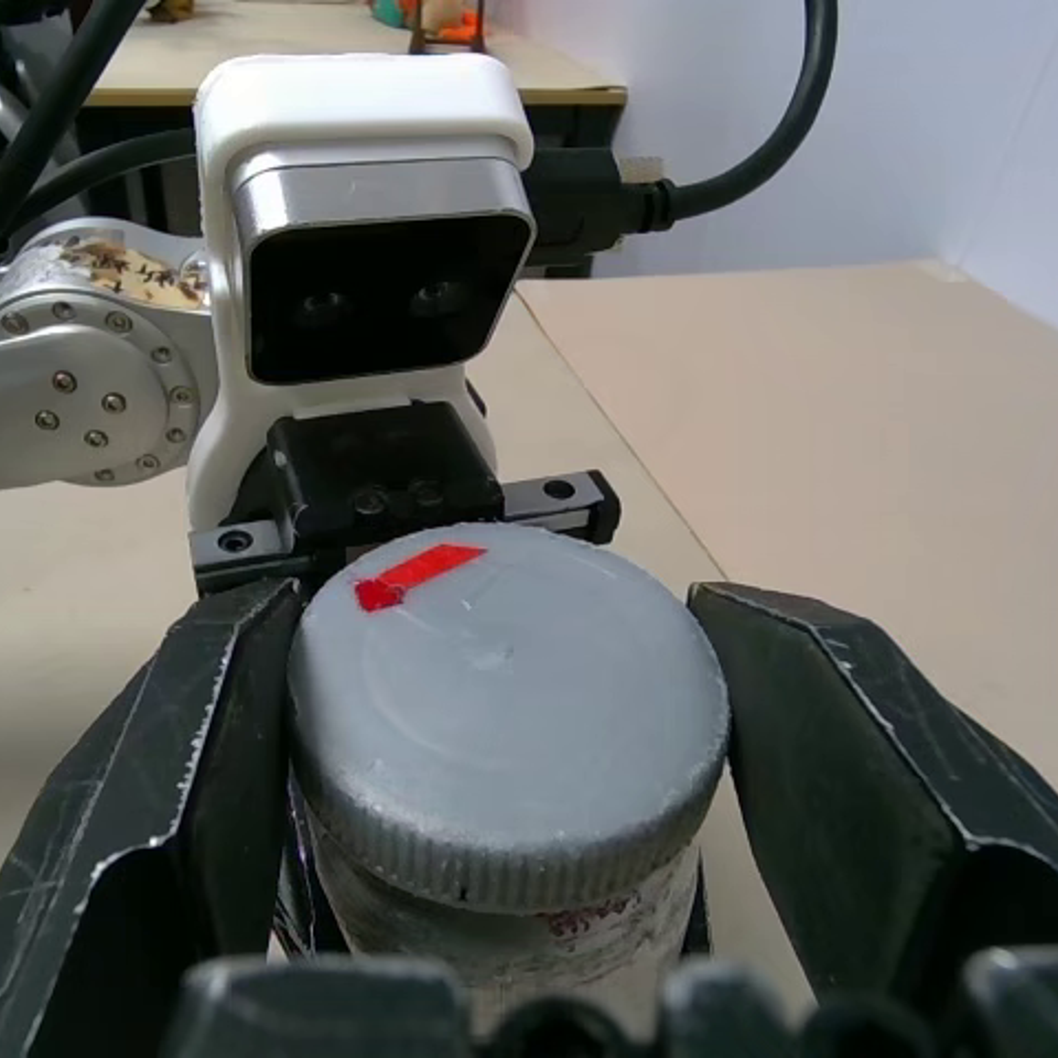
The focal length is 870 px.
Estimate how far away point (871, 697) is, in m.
0.069
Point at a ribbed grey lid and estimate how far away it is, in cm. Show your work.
Position in the image: (514, 728)
Edges: (296, 718), (726, 718)
Apparent size = 726 - 296 = 430 px
True size ≈ 4.3 cm
Depth = focal length × true size / apparent size = 870 × 4.3 / 430 = 8.7 cm
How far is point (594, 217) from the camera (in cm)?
14.7
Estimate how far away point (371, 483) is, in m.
0.147
